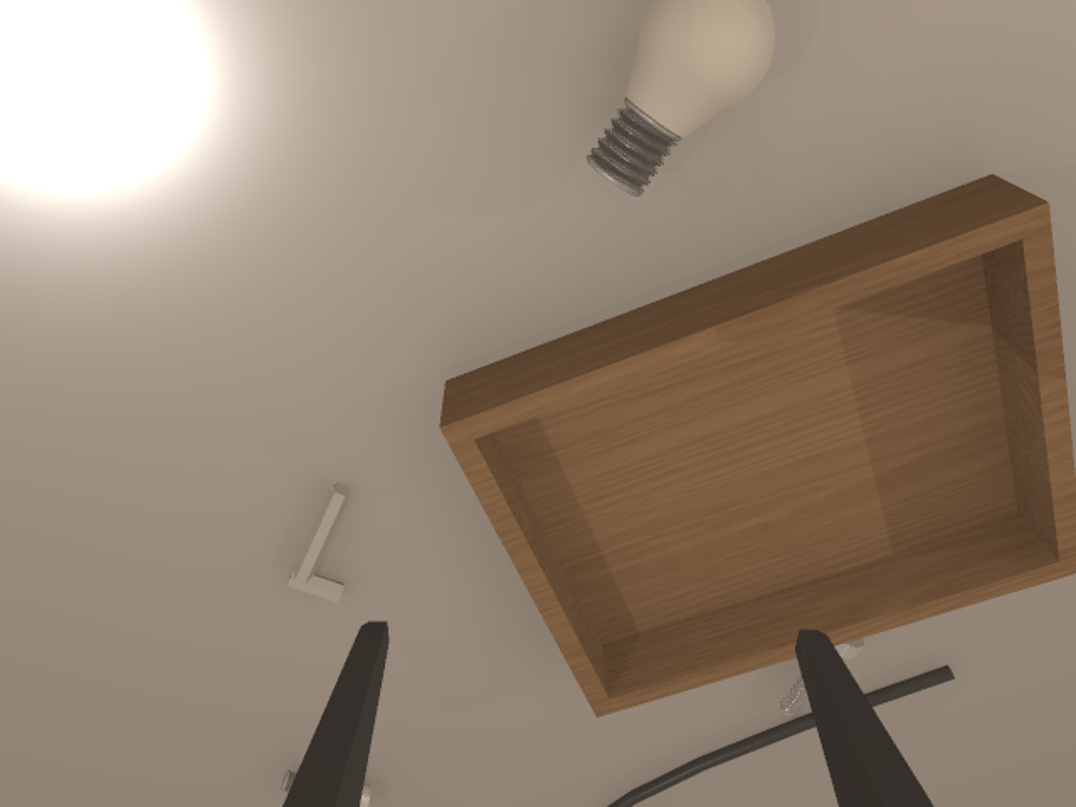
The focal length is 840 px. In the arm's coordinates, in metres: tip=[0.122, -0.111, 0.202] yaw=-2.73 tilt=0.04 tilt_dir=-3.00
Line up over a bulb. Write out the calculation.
Bulb: pixel (683, 81)
Going straight down, the gripper lands at: (551, 309)
Error right in the image ≈ 0.025 m
Error up in the image ≈ 0.065 m
Image right, in the arm's axes = (cos(yaw), sin(yaw)) = (cos(-2.73), sin(-2.73)) = (-0.916, -0.400)
Image up, in the arm's axes = (-sin(yaw), cos(yaw)) = (0.400, -0.916)
Move = error right · image right + error up · image up = 0.025 · (-0.916, -0.400) + 0.065 · (0.400, -0.916) = (0.003, -0.070) m
Goal = tip + move = (0.122, -0.111) + (0.003, -0.070) = (0.125, -0.181) m
Length of the move = √(0.003² + (-0.070)²) = 0.070 m
Lined up already (within 0.02 m)? 0.070 ≥ 0.02, so no
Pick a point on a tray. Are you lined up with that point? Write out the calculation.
Tray: pixel (787, 449)
Going straight down, the gripper lands at: (551, 309)
Error right in the image ≈ 0.074 m
Error up in the image ≈ -0.045 m
Image right, in the arm's axes = (cos(yaw), sin(yaw)) = (cos(-2.73), sin(-2.73)) = (-0.916, -0.400)
Image up, in the arm's axes = (-sin(yaw), cos(yaw)) = (0.400, -0.916)
Move = error right · image right + error up · image up = 0.074 · (-0.916, -0.400) + (-0.045) · (0.400, -0.916) = (-0.086, 0.012) m
Goal = tip + move = (0.122, -0.111) + (-0.086, 0.012) = (0.036, -0.099) m
Length of the move = √((-0.086)² + 0.012²) = 0.087 m
Lined up (within 0.02 m)? 0.087 ≥ 0.02, so no
